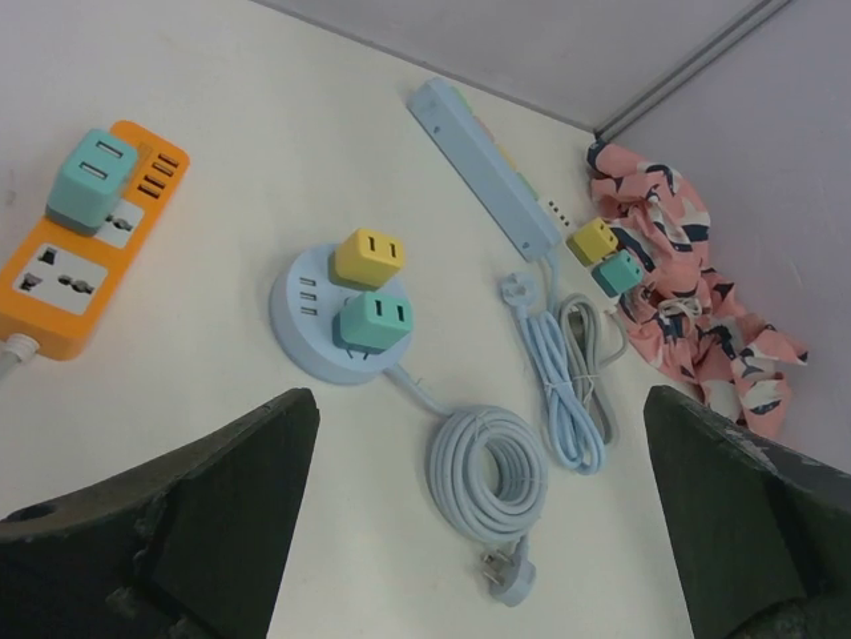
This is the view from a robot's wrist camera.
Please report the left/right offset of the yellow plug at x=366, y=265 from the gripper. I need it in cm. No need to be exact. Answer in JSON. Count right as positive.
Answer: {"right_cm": -8}
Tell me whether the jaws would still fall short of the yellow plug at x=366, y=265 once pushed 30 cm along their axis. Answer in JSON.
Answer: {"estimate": false}
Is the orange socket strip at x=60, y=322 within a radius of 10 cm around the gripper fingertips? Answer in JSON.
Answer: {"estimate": false}
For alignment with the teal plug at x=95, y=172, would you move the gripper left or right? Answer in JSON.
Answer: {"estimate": "left"}
